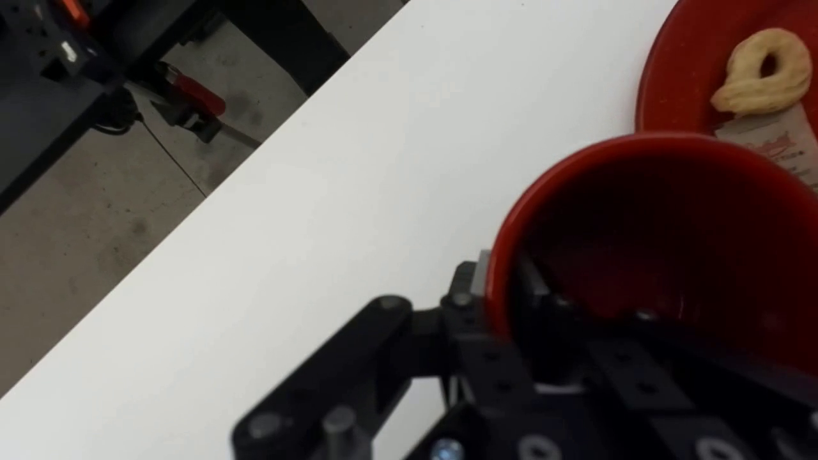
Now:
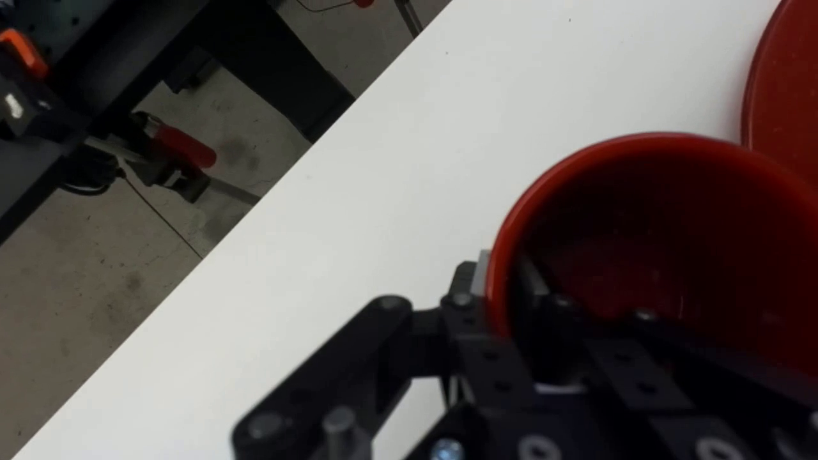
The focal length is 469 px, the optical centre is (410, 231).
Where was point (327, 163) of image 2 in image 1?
[320, 113]
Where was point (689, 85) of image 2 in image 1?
[610, 63]
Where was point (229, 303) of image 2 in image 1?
[237, 223]
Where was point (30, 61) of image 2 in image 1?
[76, 13]
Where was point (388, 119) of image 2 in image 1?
[372, 79]
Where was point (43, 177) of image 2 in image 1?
[84, 113]
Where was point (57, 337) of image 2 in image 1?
[66, 275]
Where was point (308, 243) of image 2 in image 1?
[303, 178]
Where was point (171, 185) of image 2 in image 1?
[190, 127]
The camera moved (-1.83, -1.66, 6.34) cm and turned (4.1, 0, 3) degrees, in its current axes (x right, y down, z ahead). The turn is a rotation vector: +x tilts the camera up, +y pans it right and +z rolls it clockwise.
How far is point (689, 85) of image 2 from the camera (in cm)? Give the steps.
In image 1: (610, 63)
Lens distortion: small
Corrected for the turn = (610, 63) rotated by (-4.1, 0, -3) degrees = (597, 90)
Disparity in x = 597 - 689 = -92 px
Pixels from centre = 597 - 410 = 187 px
Depth = (focal length * move right - pixels from centre * move ahead) / disparity = (469 * (-1.83) - 187 * 6.34) / (-92) = (-858.27 - 1185.58) / (-92) = -2043.85 / (-92) = 22.2 cm
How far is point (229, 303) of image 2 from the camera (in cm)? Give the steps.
In image 1: (237, 223)
Lens distortion: small
Corrected for the turn = (237, 223) rotated by (-4.1, 0, -3) degrees = (237, 266)
Disparity in y = 266 - 303 = -37 px
Pixels from centre = 266 - 231 = 35 px
Depth = (focal length * move down - pixels from centre * move ahead) / disparity = (469 * (-1.66) - 35 * 6.34) / (-37) = (-778.54 - 221.9) / (-37) = -1000.44 / (-37) = 27.0 cm
